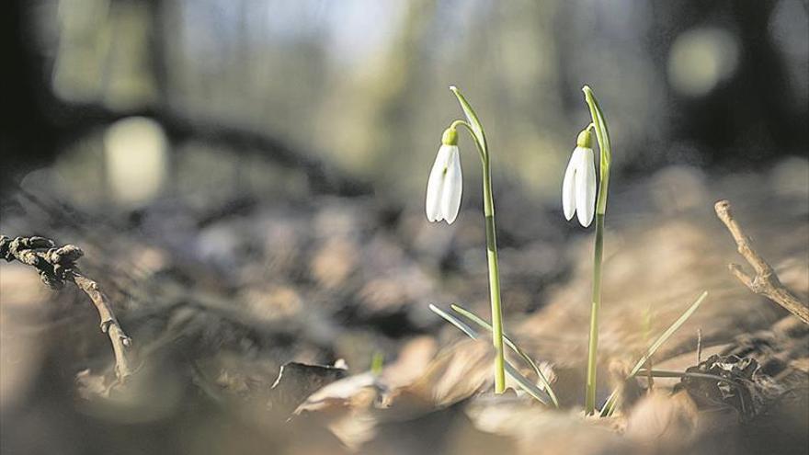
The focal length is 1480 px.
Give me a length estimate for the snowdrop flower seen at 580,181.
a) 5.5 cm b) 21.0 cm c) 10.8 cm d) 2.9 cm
d
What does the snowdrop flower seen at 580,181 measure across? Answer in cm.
1.0 cm
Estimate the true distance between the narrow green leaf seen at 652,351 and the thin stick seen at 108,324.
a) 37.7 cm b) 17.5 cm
b
